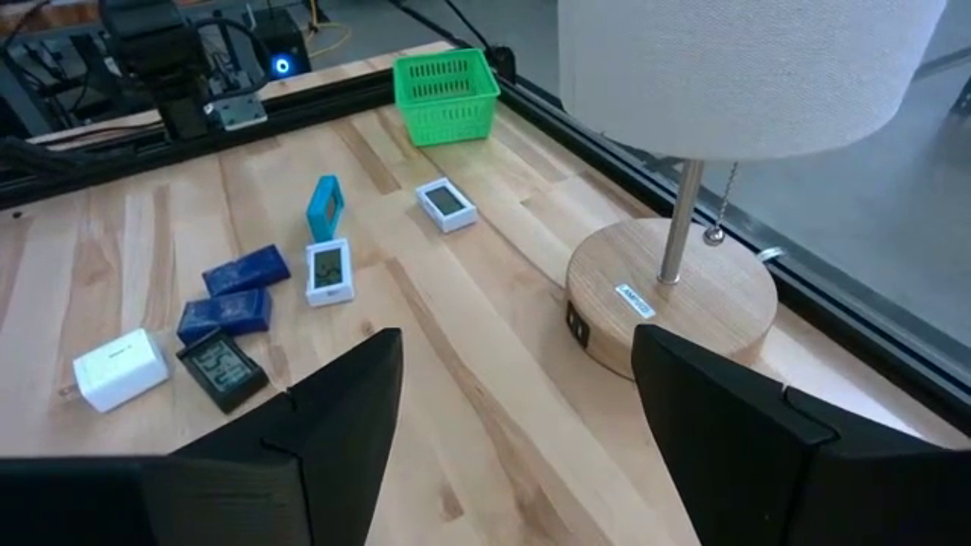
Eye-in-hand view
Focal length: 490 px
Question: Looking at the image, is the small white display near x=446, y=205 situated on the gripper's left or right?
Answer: left

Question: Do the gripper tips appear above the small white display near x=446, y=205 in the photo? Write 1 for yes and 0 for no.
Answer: 0

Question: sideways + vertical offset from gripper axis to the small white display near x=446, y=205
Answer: left by 4.4 cm, then down by 4.9 cm

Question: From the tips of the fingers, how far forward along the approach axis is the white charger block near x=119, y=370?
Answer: approx. 18.2 cm

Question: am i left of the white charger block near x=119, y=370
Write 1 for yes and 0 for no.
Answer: 0

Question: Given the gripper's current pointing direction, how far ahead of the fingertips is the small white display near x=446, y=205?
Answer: approx. 35.3 cm

